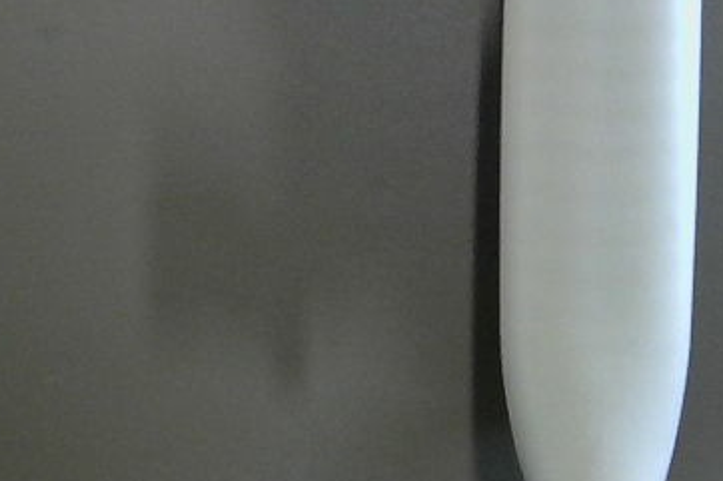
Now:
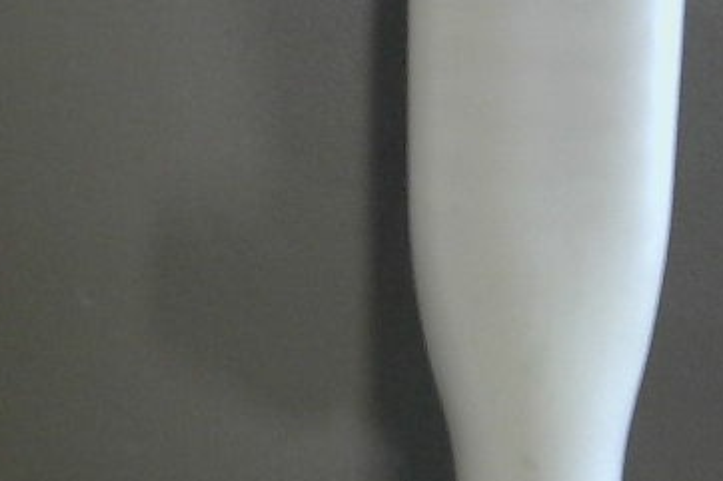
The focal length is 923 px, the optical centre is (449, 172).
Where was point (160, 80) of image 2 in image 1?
[98, 181]
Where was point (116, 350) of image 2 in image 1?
[76, 416]
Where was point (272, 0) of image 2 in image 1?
[189, 105]
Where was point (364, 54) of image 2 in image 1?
[271, 145]
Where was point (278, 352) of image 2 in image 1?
[216, 407]
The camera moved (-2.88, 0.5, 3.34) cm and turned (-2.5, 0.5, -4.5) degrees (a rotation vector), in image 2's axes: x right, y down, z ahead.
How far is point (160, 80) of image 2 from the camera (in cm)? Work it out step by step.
In image 1: (98, 181)
Lens distortion: small
With the camera's turn undone = (98, 181) rotated by (2.5, -0.5, 4.5) degrees = (90, 113)
Parallax in x = 90 - 160 = -70 px
Pixels from centre = 90 - 449 = -359 px
Depth = (focal length * move right - pixels from centre * move ahead) / parallax = (923 * (-2.88) - (-359) * 3.34) / (-70) = (-2658.24 - (-1199.06)) / (-70) = -1459.18 / (-70) = 20.8 cm
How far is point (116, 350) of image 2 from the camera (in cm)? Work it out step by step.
In image 1: (76, 416)
Lens distortion: small
With the camera's turn undone = (76, 416) rotated by (2.5, -0.5, 4.5) degrees = (54, 344)
Parallax in x = 54 - 116 = -62 px
Pixels from centre = 54 - 449 = -395 px
Depth = (focal length * move right - pixels from centre * move ahead) / parallax = (923 * (-2.88) - (-395) * 3.34) / (-62) = (-2658.24 - (-1319.3)) / (-62) = -1338.94 / (-62) = 21.6 cm
